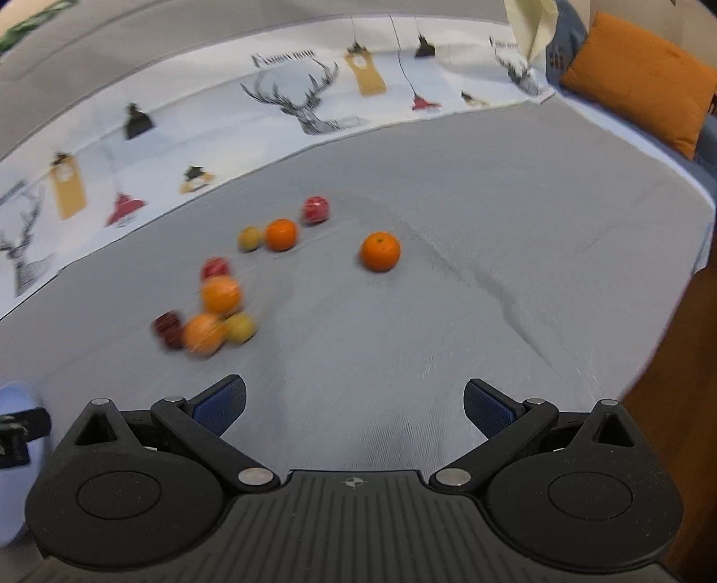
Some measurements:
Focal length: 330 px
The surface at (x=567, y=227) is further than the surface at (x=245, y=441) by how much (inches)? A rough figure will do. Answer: 5 inches
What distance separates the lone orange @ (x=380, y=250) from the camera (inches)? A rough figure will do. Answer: 12 inches
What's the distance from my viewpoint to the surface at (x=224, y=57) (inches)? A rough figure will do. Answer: 18 inches
